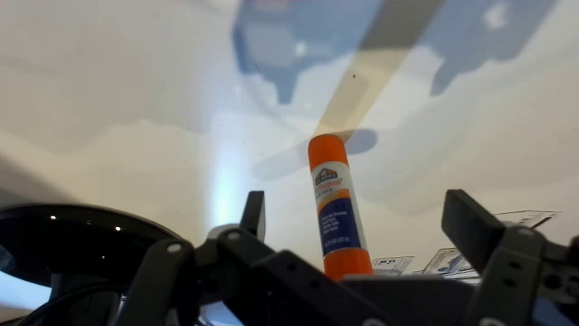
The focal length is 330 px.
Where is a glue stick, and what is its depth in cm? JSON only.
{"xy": [339, 206], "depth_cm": 19.8}
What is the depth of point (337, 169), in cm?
21.6
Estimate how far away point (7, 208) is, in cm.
27.1
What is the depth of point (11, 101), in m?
0.194
